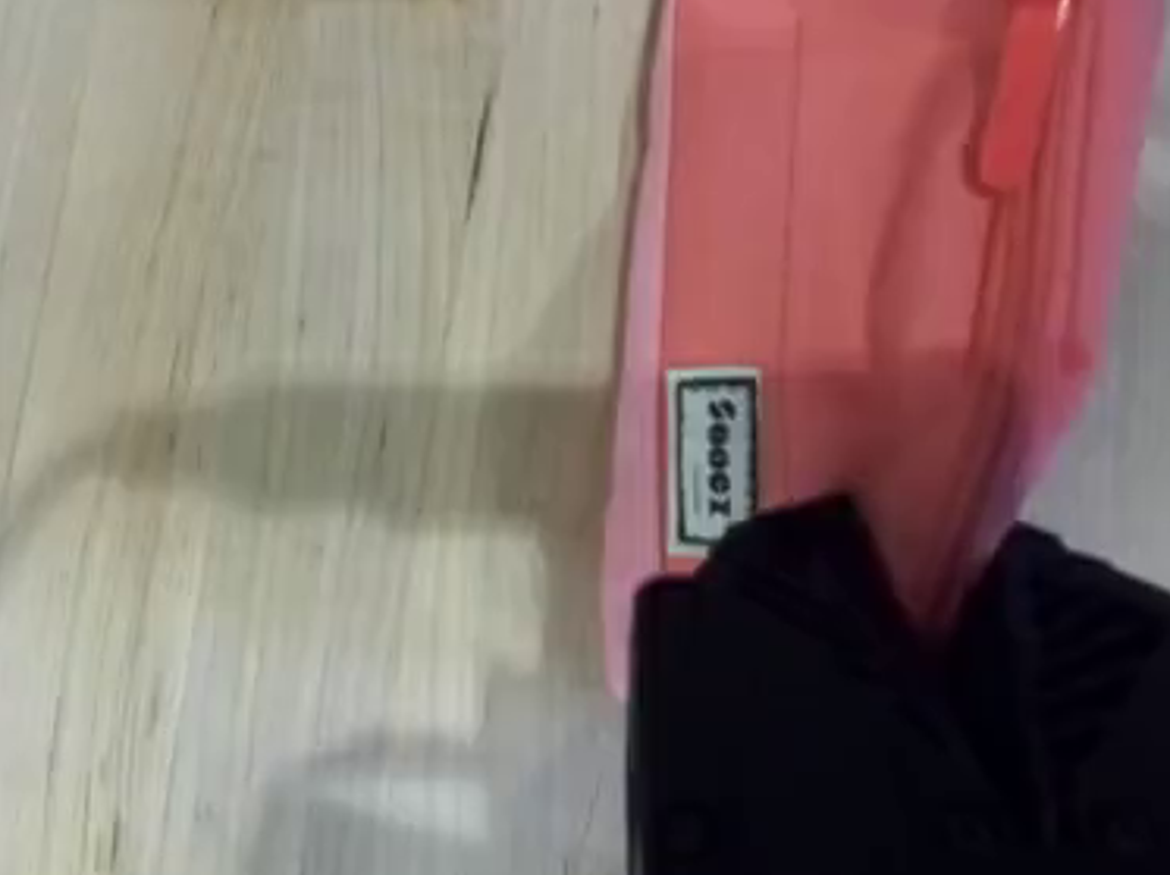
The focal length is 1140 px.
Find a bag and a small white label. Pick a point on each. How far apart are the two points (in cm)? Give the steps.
Bag: pixel (914, 10), depth ~ 19.8 cm
Small white label: pixel (713, 396), depth ~ 22.4 cm
Difference in the image plane ~ 7.3 cm
Depth difference = 22.4 - 19.8 = 2.6 cm
Total distance = sqrt(difference in the image plane**2 + depth difference**2) = sqrt(7.3**2 + 2.6**2) = 7.7 cm
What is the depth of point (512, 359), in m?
0.265
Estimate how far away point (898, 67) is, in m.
0.199
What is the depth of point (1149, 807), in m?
0.127
